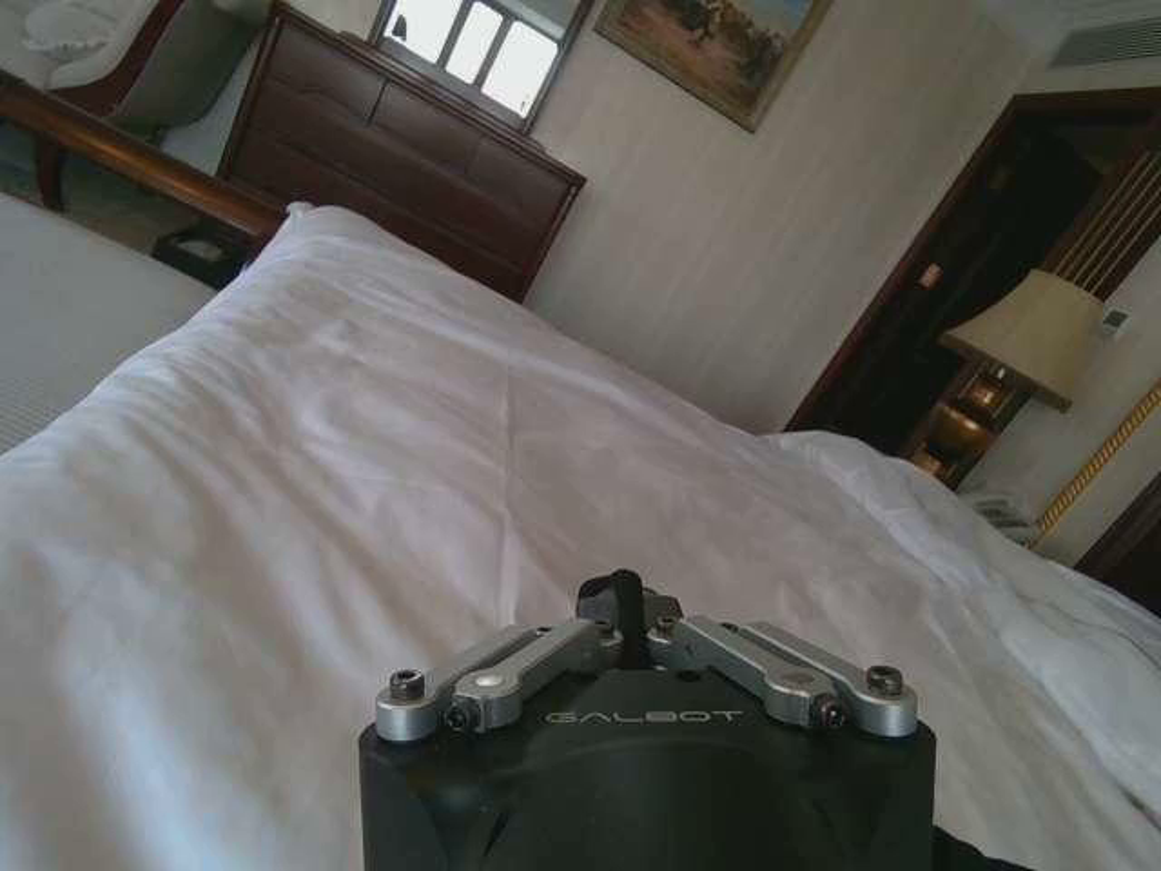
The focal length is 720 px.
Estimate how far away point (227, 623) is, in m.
0.346
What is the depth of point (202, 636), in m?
0.332
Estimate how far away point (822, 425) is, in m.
3.562
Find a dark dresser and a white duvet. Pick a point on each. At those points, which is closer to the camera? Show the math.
Dark dresser: at (336, 127), depth ≈ 241.5 cm
White duvet: at (365, 470), depth ≈ 54.1 cm
Compare the depths: 54.1 < 241.5
Closer: white duvet
